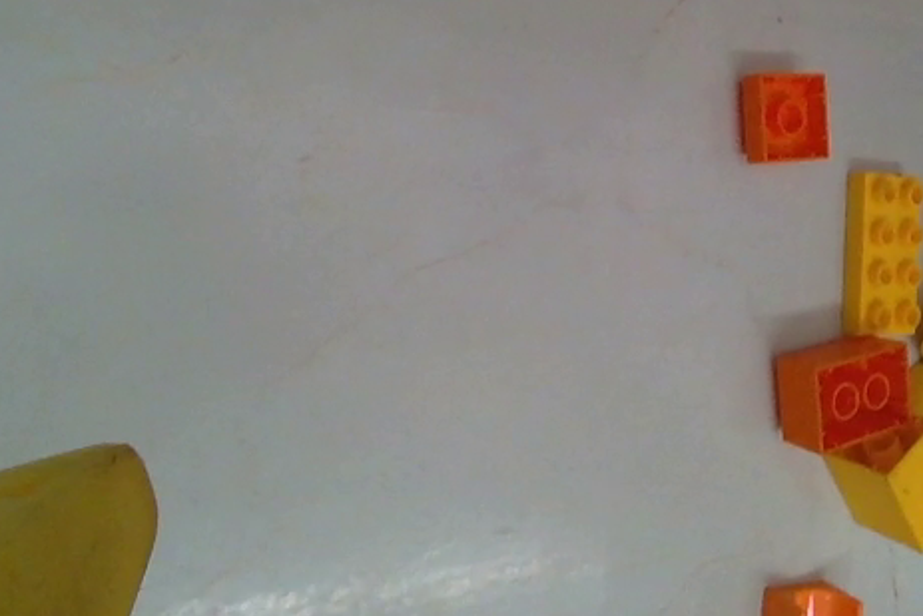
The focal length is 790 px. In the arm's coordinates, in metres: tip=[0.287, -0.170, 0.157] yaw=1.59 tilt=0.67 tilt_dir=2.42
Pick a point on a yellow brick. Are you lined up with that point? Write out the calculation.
Yellow brick: at (884, 202)
Spot straight below the gripper: (304, 335)
Error right in the picture ≈ 0.215 m
Error up in the picture ≈ 0.036 m
Picture right, in the arm's axes = (cos(yaw), sin(yaw)) = (cos(1.59), sin(1.59)) = (-0.019, 1.000)
Picture up, in the arm's axes = (-sin(yaw), cos(yaw)) = (-1.000, -0.019)
Move = error right × picture right + error up × picture up = 0.215 × (-0.019, 1.000) + 0.036 × (-1.000, -0.019) = (-0.040, 0.214) m
New position = tip + move = (0.287, -0.170) + (-0.040, 0.214) = (0.247, 0.044) m
Distance to move = √((-0.040)² + 0.214²) = 0.218 m
Lined up (within 0.02 m)? 0.218 ≥ 0.02, so no
